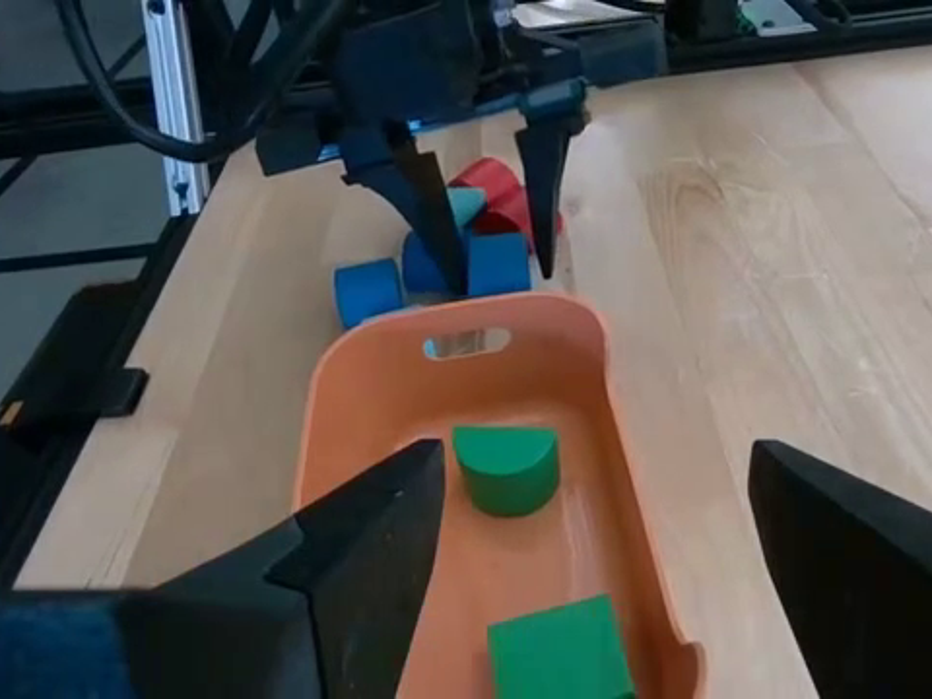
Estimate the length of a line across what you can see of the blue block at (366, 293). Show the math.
True size ≈ 3.0 cm
Opposite edges: (337, 300), (398, 287)
Size in the image = sqrt((398 - 337)^2 + (300 - 287)^2) = 62 px
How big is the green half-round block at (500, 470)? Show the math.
True size ≈ 3.5 cm
Opposite edges: (463, 470), (558, 470)
Size in the image = 558 - 463 = 95 px
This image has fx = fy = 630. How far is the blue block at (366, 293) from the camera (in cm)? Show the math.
Distance from the camera = focal length * true size / size in the image = 630 * 3.0 / 62 = 30.5 cm
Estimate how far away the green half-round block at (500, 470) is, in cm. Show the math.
Distance from the camera = focal length * true size / size in the image = 630 * 3.5 / 95 = 23.2 cm
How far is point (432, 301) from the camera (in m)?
0.320
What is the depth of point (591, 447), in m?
0.249
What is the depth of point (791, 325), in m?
0.290
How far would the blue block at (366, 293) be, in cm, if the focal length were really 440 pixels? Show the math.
Distance from the camera = focal length * true size / size in the image = 440 * 3.0 / 62 = 21.3 cm
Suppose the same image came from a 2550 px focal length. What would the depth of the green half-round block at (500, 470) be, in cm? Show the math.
Distance from the camera = focal length * true size / size in the image = 2550 * 3.5 / 95 = 93.9 cm
